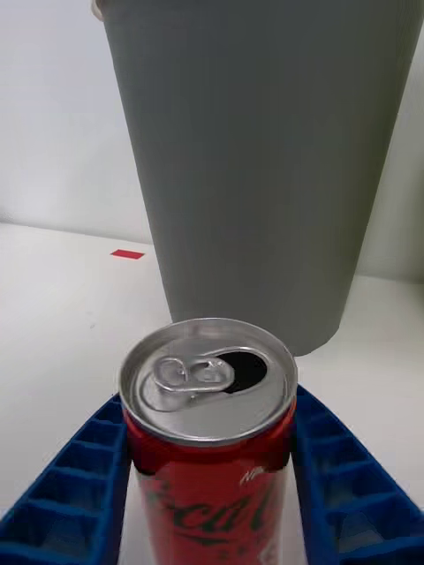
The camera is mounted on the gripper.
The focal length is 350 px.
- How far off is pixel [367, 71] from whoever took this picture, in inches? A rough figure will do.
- 6 in
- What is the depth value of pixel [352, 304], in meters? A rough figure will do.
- 0.33 m
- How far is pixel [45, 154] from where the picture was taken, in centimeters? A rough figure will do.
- 50 cm
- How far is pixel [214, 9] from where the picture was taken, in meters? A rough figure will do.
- 0.14 m
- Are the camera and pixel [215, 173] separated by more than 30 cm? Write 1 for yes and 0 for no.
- 0
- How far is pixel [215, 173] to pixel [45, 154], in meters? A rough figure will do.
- 0.42 m
